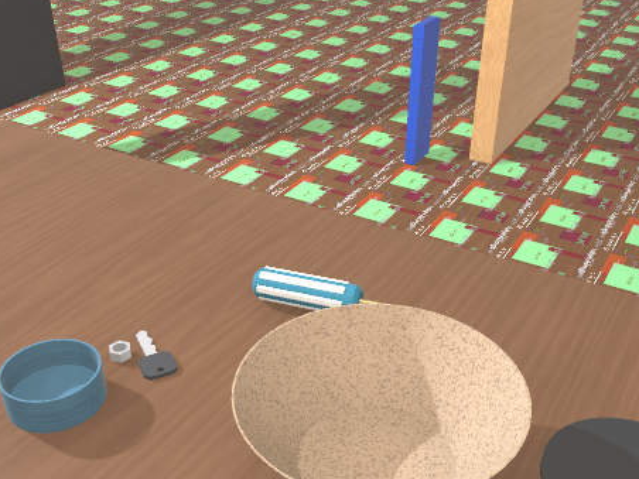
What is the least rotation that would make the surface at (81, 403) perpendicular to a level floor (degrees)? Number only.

0

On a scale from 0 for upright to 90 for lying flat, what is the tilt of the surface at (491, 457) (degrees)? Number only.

32

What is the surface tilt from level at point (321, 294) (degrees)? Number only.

54

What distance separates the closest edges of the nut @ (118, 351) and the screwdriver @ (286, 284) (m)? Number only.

0.093

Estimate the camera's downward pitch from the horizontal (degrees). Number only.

30

